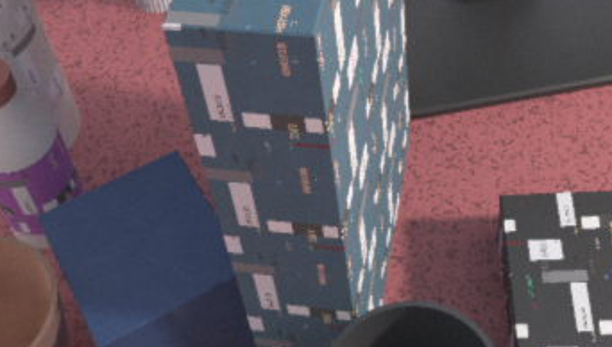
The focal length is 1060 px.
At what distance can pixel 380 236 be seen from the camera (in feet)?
1.945

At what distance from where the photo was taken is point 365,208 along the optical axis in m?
0.526

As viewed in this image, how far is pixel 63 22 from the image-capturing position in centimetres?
80.1

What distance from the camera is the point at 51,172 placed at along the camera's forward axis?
2.077 feet

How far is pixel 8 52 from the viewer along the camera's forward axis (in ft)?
2.088

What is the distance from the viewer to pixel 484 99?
2.303 ft

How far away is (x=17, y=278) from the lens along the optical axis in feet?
1.955
